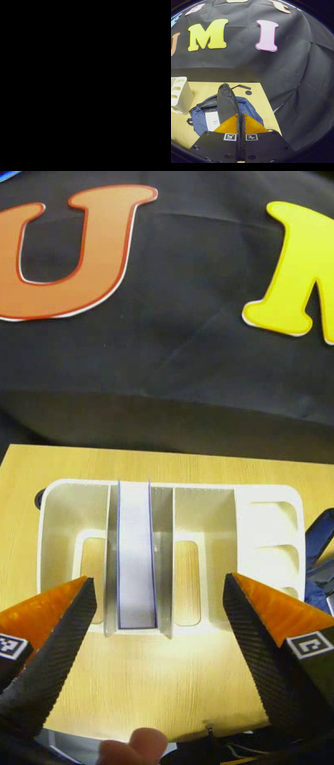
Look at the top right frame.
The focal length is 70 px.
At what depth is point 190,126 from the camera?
24.2 centimetres

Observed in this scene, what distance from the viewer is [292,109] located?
759 mm

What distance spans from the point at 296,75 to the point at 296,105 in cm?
36.7

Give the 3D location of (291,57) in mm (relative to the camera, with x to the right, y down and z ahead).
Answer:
(352, -244, 578)

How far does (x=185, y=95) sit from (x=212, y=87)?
29.0 cm

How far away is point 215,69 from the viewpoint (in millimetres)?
577

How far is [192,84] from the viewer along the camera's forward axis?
0.587 m

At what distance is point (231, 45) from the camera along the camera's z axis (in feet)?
1.602

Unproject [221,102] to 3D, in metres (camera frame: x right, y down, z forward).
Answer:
(-0.080, 0.060, 0.175)

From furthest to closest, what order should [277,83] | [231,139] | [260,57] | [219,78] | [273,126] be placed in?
[277,83] > [219,78] > [260,57] > [273,126] > [231,139]

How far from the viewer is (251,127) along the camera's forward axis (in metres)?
0.085

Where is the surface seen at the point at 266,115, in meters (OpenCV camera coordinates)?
(0.108, 0.256, 0.457)

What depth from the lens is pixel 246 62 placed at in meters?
0.583

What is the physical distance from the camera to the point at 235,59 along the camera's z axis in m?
0.560

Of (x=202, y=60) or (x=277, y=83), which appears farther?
(x=277, y=83)

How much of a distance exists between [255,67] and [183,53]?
27.59 inches

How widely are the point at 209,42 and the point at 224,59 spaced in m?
0.210

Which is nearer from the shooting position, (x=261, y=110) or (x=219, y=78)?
(x=261, y=110)

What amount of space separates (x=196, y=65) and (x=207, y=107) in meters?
0.452

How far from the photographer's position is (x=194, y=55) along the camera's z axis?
0.469 metres

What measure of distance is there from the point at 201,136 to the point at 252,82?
727 millimetres

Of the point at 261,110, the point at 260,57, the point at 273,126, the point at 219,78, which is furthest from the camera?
the point at 219,78

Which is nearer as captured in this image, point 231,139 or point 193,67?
point 231,139
